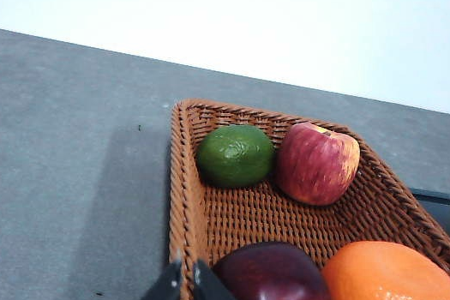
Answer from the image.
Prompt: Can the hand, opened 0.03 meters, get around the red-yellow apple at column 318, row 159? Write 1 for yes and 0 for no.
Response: 0

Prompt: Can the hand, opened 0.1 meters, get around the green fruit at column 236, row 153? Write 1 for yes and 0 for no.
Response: 1

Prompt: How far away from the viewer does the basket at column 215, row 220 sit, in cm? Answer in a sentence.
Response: The basket at column 215, row 220 is at a depth of 32.4 centimeters.

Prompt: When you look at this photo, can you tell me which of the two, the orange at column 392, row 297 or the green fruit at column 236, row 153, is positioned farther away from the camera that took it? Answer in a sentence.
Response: In this photo, of the orange at column 392, row 297 and the green fruit at column 236, row 153, the more distant one is the green fruit.

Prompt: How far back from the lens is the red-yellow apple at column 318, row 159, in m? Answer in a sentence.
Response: The range from the camera to the red-yellow apple at column 318, row 159 is 0.331 meters.

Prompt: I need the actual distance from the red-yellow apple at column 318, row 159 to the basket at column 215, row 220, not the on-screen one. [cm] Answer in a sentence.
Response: Taking depth into account, the red-yellow apple at column 318, row 159 and the basket at column 215, row 220 are 10.2 centimeters apart.

